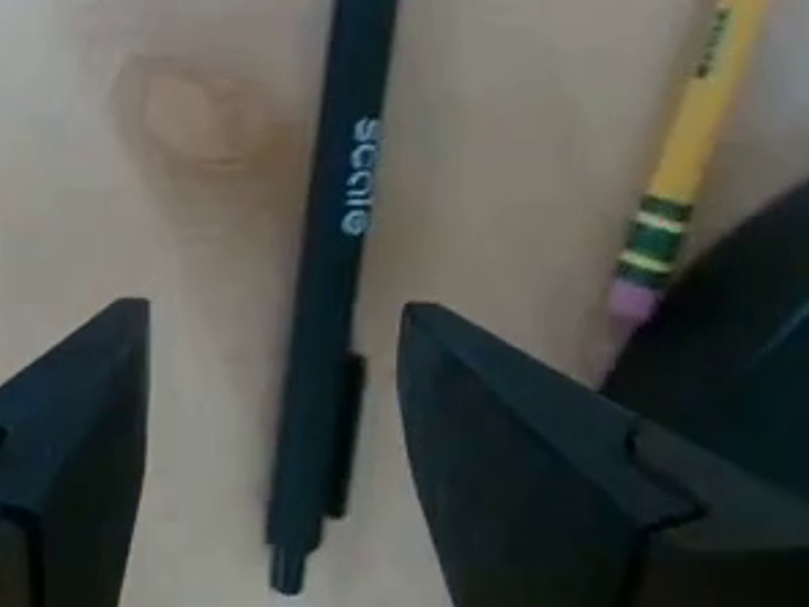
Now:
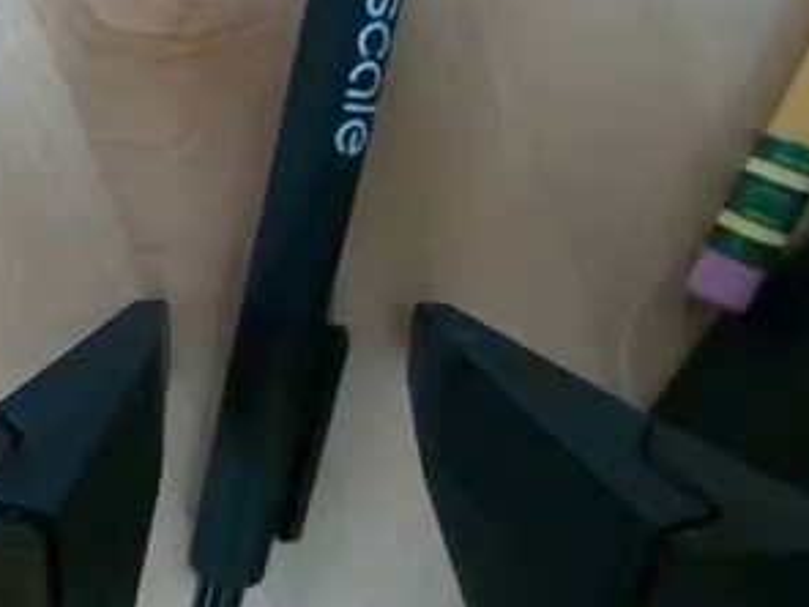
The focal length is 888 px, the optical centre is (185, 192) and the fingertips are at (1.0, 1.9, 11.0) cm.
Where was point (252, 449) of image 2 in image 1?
[305, 450]
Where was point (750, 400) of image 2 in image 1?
[655, 382]
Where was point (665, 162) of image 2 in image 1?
[579, 224]
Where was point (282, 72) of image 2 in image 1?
[303, 181]
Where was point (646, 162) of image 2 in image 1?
[565, 226]
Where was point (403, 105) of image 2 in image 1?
[390, 204]
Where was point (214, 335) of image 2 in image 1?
[270, 374]
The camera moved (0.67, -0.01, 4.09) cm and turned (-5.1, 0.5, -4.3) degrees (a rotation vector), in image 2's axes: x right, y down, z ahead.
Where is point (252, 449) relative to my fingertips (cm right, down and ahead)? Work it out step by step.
Same point in image 1: (305, 450)
Lens distortion: small
With the camera's turn undone = (305, 450) rotated by (5.1, -0.5, 4.3) degrees = (278, 374)
Shift in y = 374 − 449 = -75 px
Pixels from centre = 374 − 192 = 182 px
Depth = (focal length × move down − pixels from centre × move ahead) ÷ shift = (888 × (-0.01) − 182 × 4.09) ÷ (-75) = (-8.88 − 744.38) ÷ (-75) = -753.26 ÷ (-75) = 10.0 cm
Right of the camera = (x − centre x) × depth ÷ focal length = (252 − 185) × 10.0 ÷ 888 = 0.8 cm
Down from the camera = (y − centre y) × depth ÷ focal length = (449 − 192) × 10.0 ÷ 888 = 2.9 cm
Offset = (right, down, depth) − fingertips = (0.8, 2.9, 10.0) − (1.0, 1.9, 11.0) = (-0.2, 1.0, -1.0) cm
Between the fingers? yes
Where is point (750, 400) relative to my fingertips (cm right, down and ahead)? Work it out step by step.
Same point in image 1: (655, 382)
Lens distortion: small
With the camera's turn undone = (655, 382) rotated by (5.1, -0.5, 4.3) degrees = (625, 334)
Shift in x = 625 − 750 = -125 px
Pixels from centre = 625 − 185 = 440 px
Depth = (focal length × move right − pixels from centre × move ahead) ÷ shift = (888 × 0.67 − 440 × 4.09) ÷ (-125) = (594.96 − 1799.6) ÷ (-125) = -1204.64 ÷ (-125) = 9.6 cm
Right of the camera = (x − centre x) × depth ÷ focal length = (750 − 185) × 9.6 ÷ 888 = 6.1 cm
Down from the camera = (y − centre y) × depth ÷ focal length = (400 − 192) × 9.6 ÷ 888 = 2.2 cm
Offset = (right, down, depth) − fingertips = (6.1, 2.2, 9.6) − (1.0, 1.9, 11.0) = (5.1, 0.3, -1.4) cm
Between the fingers? no
